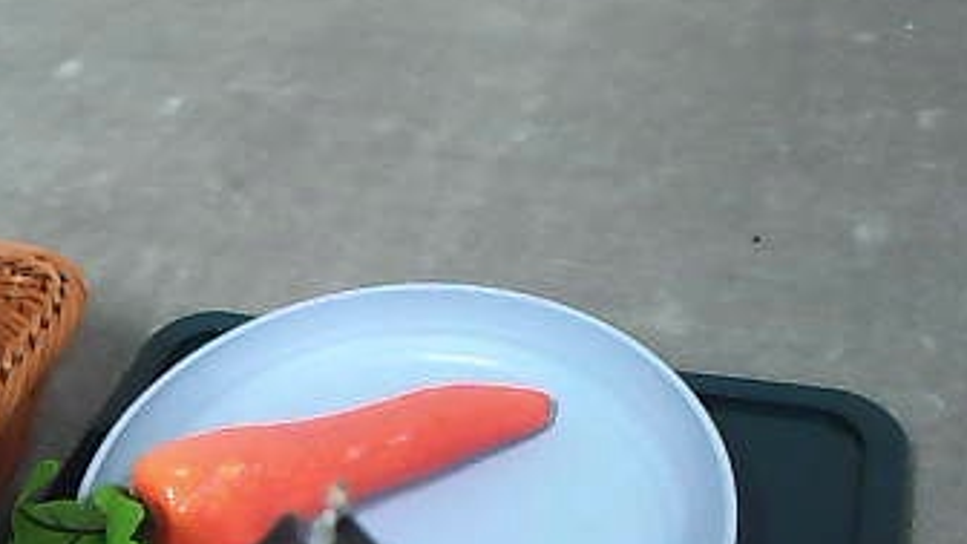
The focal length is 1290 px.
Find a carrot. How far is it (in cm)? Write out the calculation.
Location: (217, 487)
Opposite edges: (153, 521), (479, 383)
Size in the image = sqrt((479 - 153)^2 + (521 - 383)^2) = 354 px
True size: about 11.6 cm
Depth = focal length * true size / size in the image = 1290 * 11.6 / 354 = 42.3 cm
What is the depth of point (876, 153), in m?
0.530
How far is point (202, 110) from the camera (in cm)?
64.7
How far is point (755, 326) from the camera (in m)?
0.466
